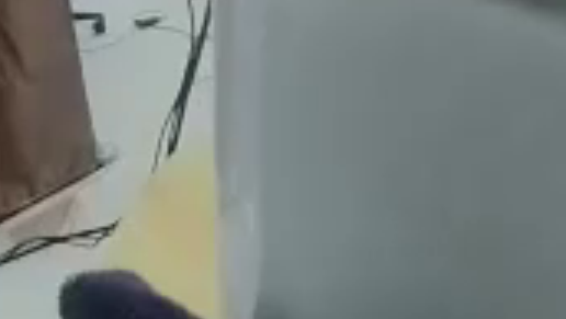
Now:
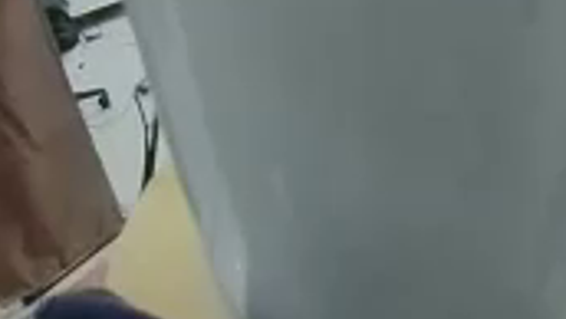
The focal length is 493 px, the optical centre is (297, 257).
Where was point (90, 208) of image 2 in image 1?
[68, 143]
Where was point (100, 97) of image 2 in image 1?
[96, 21]
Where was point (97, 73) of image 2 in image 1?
out of view
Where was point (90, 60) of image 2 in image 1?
out of view
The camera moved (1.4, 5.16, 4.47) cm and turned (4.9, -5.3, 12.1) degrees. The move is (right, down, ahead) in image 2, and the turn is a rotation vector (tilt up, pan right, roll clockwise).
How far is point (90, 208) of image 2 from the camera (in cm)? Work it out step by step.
Match in image 1: (68, 143)
Lens distortion: too large to triangulate
Estimated depth: about 108.8 cm
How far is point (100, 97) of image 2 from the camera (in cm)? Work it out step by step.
Match in image 1: (96, 21)
Lens distortion: too large to triangulate
Estimated depth: about 226.4 cm
